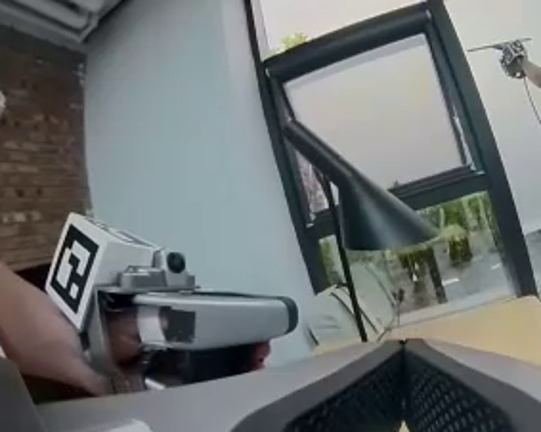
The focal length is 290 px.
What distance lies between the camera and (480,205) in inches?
40.78

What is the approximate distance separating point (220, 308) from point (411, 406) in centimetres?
12.9

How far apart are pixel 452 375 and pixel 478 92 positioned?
1.273 metres

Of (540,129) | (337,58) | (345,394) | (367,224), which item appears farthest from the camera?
(337,58)

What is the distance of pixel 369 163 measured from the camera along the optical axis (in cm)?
140.4

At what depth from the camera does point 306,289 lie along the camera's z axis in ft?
4.242

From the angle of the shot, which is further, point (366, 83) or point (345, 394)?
point (366, 83)

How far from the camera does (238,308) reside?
0.624ft

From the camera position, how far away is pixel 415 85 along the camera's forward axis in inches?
48.15

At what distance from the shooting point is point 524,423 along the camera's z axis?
0.039 metres

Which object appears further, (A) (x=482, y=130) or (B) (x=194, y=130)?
(B) (x=194, y=130)

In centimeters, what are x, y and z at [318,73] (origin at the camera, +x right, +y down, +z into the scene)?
(20.9, -75.1, 144.1)

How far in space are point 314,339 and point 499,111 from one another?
1264 mm

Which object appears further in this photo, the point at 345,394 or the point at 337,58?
the point at 337,58

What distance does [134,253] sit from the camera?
10.13 inches

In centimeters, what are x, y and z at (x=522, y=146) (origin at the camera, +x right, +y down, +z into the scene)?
(105.6, -31.1, 89.2)

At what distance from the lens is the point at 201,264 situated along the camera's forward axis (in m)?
1.362

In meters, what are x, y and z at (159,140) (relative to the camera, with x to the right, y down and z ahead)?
(-0.545, -0.348, 1.459)

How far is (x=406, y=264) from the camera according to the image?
1.244m

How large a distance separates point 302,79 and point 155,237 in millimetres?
1084

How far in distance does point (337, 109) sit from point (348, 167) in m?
1.114

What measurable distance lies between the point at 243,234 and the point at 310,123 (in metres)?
0.694

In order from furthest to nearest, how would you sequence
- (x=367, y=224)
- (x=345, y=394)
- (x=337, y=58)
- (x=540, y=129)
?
(x=337, y=58) > (x=540, y=129) > (x=367, y=224) > (x=345, y=394)
